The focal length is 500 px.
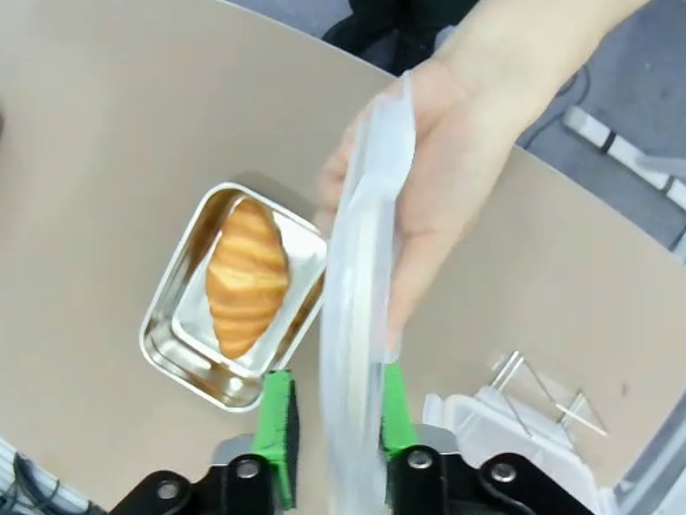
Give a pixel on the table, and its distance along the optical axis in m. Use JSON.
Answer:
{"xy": [116, 92], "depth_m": 0.440}

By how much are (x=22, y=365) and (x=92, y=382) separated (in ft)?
0.354

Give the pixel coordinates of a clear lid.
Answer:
[356, 271]

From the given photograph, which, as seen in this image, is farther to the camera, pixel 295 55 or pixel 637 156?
pixel 637 156

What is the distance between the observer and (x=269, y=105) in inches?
17.00

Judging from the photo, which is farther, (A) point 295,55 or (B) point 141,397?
(B) point 141,397

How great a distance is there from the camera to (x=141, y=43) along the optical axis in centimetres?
43.0

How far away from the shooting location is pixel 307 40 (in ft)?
1.370

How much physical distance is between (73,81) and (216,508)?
1.600 ft

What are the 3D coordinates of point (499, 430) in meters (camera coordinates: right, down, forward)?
(0.145, 0.158, 0.428)

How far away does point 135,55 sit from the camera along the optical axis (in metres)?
0.432

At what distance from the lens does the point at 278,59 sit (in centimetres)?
42.3

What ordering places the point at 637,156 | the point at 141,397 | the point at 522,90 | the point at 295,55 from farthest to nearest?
the point at 637,156 > the point at 141,397 > the point at 295,55 > the point at 522,90

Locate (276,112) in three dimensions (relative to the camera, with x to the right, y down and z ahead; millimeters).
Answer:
(-59, -130, 432)

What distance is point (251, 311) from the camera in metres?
0.425

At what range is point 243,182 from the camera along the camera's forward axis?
1.465 feet

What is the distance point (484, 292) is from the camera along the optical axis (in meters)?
0.445

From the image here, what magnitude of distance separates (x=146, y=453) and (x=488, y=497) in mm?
522

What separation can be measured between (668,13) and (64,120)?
154.8 centimetres
